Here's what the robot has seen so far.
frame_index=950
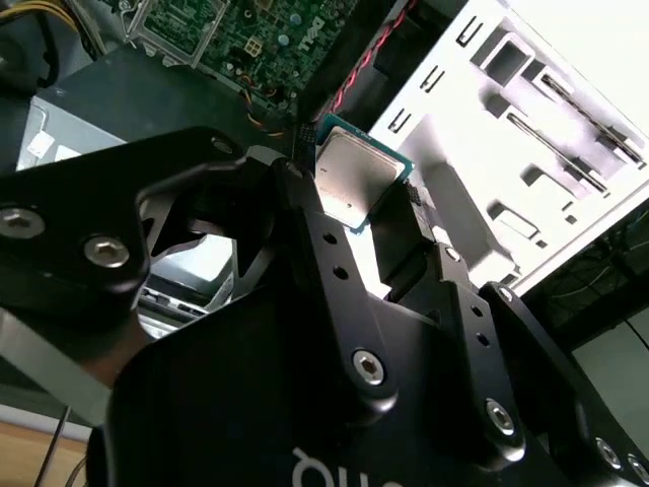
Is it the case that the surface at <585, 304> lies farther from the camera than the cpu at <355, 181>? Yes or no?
yes
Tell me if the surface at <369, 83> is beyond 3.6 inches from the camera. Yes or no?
yes
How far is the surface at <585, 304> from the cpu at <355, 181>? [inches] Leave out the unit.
75.6
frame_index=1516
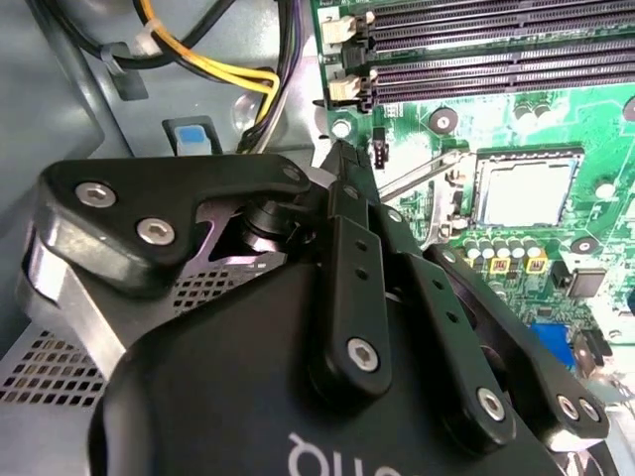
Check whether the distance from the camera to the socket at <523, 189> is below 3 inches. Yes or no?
no
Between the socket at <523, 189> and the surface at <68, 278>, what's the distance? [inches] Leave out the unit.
7.0
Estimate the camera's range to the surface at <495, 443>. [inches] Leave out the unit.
2.6
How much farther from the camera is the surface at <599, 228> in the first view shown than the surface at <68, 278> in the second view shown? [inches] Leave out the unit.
14.5
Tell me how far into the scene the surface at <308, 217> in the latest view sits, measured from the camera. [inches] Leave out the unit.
4.7
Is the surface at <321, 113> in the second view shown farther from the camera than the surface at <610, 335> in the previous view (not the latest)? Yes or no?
no
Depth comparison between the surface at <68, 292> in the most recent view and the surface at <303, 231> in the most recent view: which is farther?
surface at <303, 231> in the most recent view
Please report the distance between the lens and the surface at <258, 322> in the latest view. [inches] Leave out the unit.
2.8
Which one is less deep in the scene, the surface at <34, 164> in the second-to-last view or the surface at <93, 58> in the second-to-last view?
surface at <34, 164> in the second-to-last view
